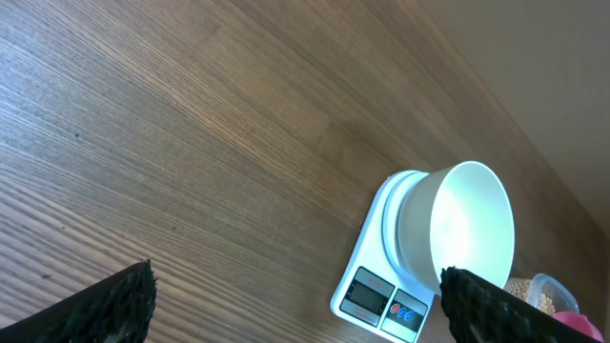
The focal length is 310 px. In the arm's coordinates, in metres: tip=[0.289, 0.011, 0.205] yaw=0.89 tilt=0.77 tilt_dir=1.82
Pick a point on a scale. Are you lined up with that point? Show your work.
Scale: pixel (382, 300)
Spot straight below the gripper: (182, 235)
Offset right in the image: about 0.234 m
Offset up in the image: about -0.084 m
Image right, in the arm's axes = (cos(yaw), sin(yaw)) = (cos(0.89), sin(0.89)) = (0.629, 0.777)
Image up, in the arm's axes = (-sin(yaw), cos(yaw)) = (-0.777, 0.629)
Move = offset right * image right + offset up * image up = 0.234 * (0.629, 0.777) + (-0.084) * (-0.777, 0.629) = (0.212, 0.129) m
New position = tip + move = (0.289, 0.011) + (0.212, 0.129) = (0.501, 0.140) m
Length of the move = sqrt(0.212^2 + 0.129^2) = 0.248 m
Lined up (within 0.02 m)? 0.248 >= 0.02, so no
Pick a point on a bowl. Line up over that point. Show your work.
Bowl: pixel (456, 227)
Spot straight below the gripper: (182, 235)
Offset right in the image: about 0.350 m
Offset up in the image: about 0.005 m
Image right, in the arm's axes = (cos(yaw), sin(yaw)) = (cos(0.89), sin(0.89)) = (0.629, 0.777)
Image up, in the arm's axes = (-sin(yaw), cos(yaw)) = (-0.777, 0.629)
Move = offset right * image right + offset up * image up = 0.350 * (0.629, 0.777) + 0.005 * (-0.777, 0.629) = (0.216, 0.275) m
New position = tip + move = (0.289, 0.011) + (0.216, 0.275) = (0.505, 0.286) m
Length of the move = sqrt(0.216^2 + 0.275^2) = 0.350 m
Lined up before the move (within 0.02 m)? 0.350 >= 0.02, so no
